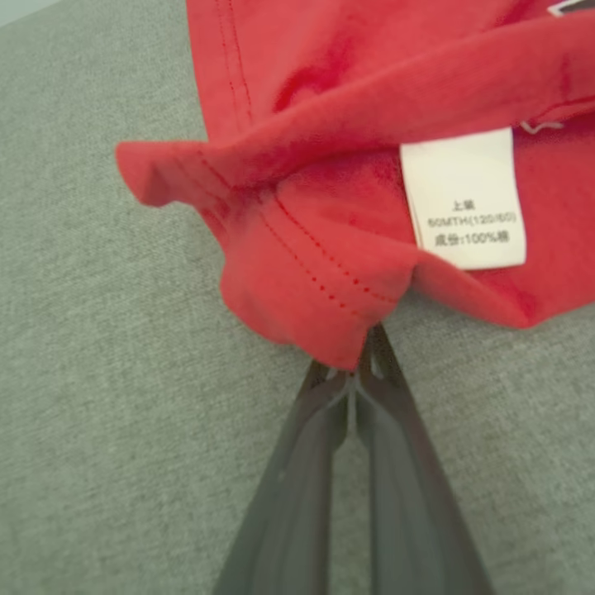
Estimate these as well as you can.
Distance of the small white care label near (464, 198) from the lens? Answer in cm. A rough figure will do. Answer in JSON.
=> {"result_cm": 10}
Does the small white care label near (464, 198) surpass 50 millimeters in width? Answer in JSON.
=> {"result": false}
